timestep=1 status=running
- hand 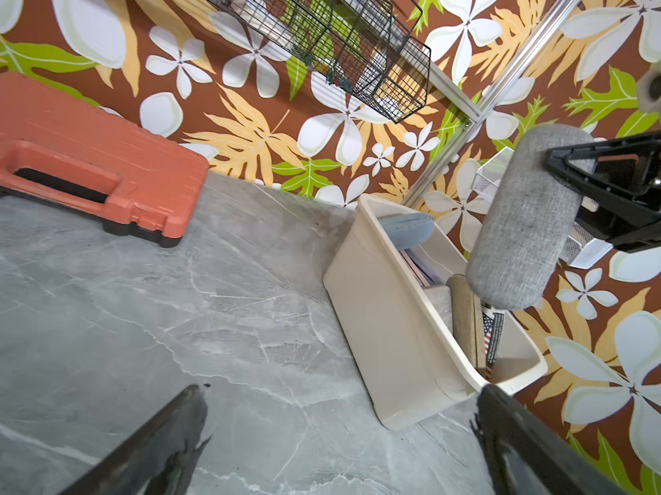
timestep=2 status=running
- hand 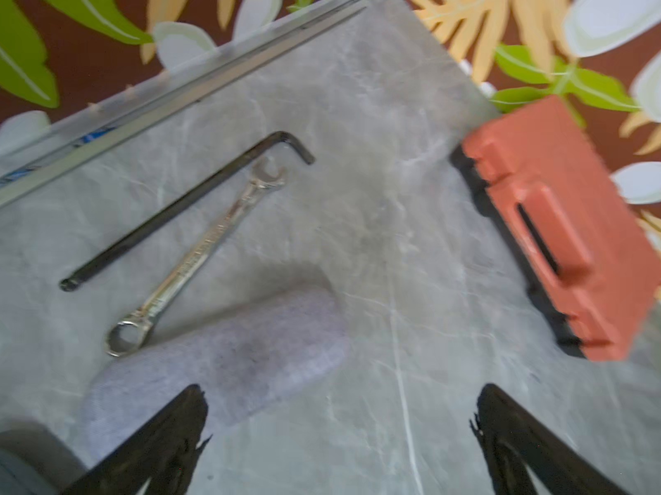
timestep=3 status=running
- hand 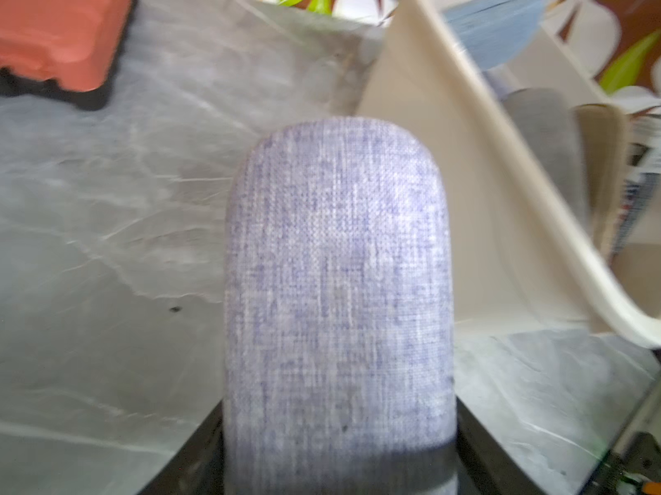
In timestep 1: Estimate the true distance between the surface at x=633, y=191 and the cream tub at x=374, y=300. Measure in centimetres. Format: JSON {"estimate_cm": 28.9}
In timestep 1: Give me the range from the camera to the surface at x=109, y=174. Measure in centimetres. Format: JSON {"estimate_cm": 36.2}
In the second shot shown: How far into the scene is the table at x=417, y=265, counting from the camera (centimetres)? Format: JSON {"estimate_cm": 28.0}
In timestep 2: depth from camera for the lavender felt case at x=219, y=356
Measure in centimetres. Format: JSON {"estimate_cm": 17.1}
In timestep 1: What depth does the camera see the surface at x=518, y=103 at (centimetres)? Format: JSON {"estimate_cm": 71.5}
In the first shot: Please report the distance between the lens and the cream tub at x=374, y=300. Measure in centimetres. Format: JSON {"estimate_cm": 41.0}
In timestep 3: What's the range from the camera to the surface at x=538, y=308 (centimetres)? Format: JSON {"estimate_cm": 18.3}
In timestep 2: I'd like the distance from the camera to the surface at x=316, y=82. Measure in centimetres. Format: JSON {"estimate_cm": 29.9}
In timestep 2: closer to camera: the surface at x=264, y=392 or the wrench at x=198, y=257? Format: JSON {"estimate": "surface at x=264, y=392"}
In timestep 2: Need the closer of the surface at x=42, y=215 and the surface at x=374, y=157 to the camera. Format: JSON {"estimate": "surface at x=42, y=215"}
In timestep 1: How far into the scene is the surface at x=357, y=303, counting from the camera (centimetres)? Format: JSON {"estimate_cm": 44.1}
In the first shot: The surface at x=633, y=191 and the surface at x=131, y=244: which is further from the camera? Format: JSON {"estimate": "surface at x=131, y=244"}
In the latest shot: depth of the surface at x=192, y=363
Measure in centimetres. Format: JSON {"estimate_cm": 21.4}
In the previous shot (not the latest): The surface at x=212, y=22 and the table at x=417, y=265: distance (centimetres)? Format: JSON {"estimate_cm": 30.9}
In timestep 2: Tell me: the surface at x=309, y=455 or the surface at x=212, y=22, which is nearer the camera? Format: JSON {"estimate": "surface at x=309, y=455"}
